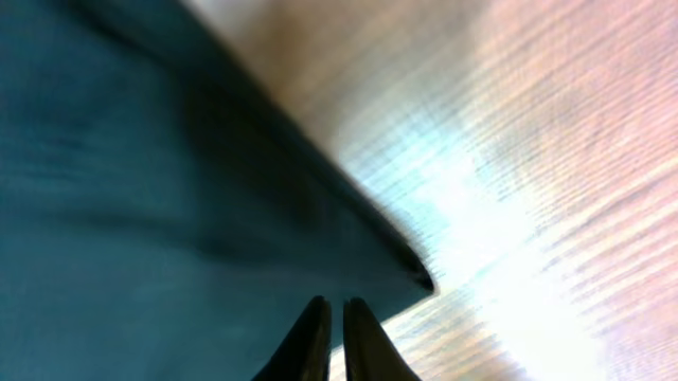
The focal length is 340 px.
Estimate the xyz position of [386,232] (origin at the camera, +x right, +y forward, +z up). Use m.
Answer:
(0.019, 0.132, -0.017)

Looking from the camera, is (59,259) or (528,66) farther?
(59,259)

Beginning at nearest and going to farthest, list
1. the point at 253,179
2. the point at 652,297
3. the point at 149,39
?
the point at 149,39 → the point at 253,179 → the point at 652,297

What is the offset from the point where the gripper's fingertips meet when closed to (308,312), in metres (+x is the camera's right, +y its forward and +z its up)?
(-0.006, -0.014, 0.006)

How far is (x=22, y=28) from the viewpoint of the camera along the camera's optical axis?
0.296ft

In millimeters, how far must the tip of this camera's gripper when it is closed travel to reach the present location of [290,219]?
42

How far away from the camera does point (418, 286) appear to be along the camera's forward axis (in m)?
0.148

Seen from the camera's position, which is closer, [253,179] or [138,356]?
[253,179]

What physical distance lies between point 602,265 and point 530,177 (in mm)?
65

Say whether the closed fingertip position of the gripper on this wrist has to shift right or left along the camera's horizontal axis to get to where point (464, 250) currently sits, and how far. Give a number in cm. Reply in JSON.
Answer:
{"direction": "right", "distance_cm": 5.2}

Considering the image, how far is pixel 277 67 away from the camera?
10.0cm

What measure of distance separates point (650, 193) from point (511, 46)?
0.089 metres

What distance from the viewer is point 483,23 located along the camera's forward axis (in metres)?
0.098

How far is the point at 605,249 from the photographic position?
0.145 m

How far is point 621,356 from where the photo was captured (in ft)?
0.607

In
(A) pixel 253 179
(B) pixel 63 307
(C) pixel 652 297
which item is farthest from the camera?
(C) pixel 652 297

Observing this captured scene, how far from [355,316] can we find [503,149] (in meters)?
0.080

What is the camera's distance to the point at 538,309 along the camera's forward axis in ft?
0.528

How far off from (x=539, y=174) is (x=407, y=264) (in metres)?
0.060

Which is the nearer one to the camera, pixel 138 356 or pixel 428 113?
pixel 428 113

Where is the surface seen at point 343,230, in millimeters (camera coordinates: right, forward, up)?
(3, 130, -16)

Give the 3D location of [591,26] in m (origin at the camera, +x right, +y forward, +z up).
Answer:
(0.076, 0.101, 0.048)

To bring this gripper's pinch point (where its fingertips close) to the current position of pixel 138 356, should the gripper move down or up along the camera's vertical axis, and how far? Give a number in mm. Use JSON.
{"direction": "down", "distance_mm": 42}

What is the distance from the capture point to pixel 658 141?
121 millimetres

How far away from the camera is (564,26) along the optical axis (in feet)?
0.329

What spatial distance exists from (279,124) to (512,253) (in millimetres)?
108

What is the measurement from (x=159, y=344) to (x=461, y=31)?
0.568 feet
